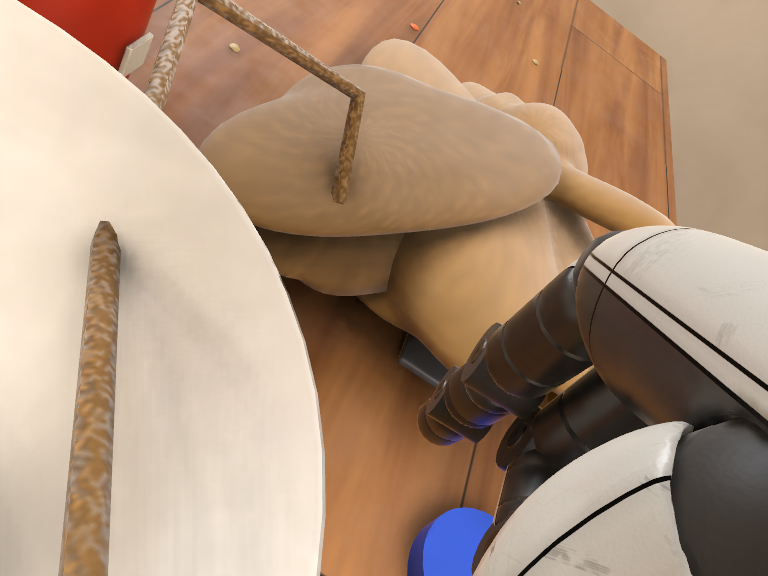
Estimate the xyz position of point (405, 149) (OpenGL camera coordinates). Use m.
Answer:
(0.011, 0.072, -0.377)

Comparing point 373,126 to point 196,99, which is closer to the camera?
point 373,126

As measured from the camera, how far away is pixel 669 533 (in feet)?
0.305

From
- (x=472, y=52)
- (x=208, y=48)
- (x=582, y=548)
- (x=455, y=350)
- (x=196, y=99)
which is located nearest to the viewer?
(x=582, y=548)

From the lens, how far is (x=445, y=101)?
0.429 m

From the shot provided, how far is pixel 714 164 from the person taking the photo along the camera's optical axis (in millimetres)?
2132

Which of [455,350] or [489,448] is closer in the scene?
[455,350]

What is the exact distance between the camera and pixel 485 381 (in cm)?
22.1

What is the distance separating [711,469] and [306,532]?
80mm

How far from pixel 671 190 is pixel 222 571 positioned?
0.657 meters

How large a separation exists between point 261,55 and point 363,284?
0.683ft

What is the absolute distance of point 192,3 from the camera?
0.258 metres

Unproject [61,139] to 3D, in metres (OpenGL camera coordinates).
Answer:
(-0.089, 0.041, -0.201)

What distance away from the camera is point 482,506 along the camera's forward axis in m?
0.344

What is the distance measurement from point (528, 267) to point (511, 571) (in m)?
0.287

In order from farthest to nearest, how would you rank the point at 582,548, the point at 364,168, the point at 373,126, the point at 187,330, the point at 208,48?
the point at 208,48 → the point at 373,126 → the point at 364,168 → the point at 187,330 → the point at 582,548

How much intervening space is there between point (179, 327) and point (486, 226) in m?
0.227

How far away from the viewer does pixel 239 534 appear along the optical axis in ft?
0.515

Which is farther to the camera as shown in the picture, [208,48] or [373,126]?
[208,48]

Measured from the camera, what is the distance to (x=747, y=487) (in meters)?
0.091

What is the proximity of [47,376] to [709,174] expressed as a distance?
2241 millimetres

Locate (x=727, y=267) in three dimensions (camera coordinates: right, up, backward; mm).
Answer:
(58, 3, -123)

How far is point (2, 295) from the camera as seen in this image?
21.7 cm
